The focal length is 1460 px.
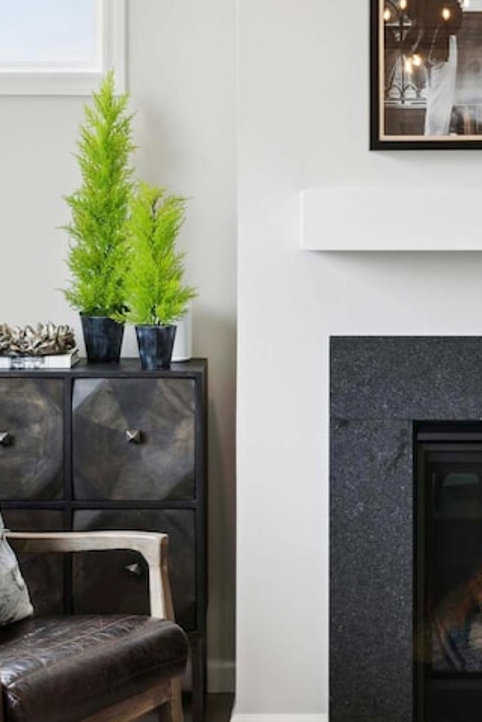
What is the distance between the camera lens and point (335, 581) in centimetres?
360

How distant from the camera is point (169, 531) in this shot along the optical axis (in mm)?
3664

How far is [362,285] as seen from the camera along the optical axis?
3.56 m

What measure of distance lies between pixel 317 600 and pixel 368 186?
1.02 m

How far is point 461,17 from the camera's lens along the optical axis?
345 centimetres

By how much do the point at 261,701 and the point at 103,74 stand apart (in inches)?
67.4

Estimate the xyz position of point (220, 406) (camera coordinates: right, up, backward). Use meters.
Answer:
(-0.06, -0.12, -4.10)

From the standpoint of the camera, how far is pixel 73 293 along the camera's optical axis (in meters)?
4.02

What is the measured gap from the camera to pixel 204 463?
12.0 ft

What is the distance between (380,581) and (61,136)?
58.8 inches

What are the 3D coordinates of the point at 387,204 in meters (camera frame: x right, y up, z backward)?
(0.35, 0.37, -3.43)

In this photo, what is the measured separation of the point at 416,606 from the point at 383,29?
55.2 inches

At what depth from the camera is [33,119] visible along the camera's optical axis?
4.04 meters

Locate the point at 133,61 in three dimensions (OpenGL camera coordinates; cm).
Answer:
(-30, 83, -401)

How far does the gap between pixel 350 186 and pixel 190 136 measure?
0.67 meters

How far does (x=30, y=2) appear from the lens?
4.06 metres

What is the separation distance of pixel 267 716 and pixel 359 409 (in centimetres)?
79

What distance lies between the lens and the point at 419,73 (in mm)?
3471
